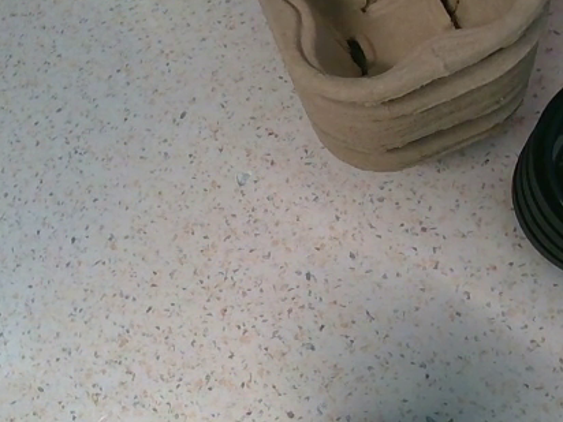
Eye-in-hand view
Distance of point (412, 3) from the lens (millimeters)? Approx. 252 mm.
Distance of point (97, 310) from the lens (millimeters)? Approx. 322 mm.
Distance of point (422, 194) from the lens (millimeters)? Approx. 291 mm.
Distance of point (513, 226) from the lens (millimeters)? Approx. 272 mm.
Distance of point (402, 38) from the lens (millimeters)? Approx. 249 mm.
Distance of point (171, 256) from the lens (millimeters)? Approx. 321 mm.
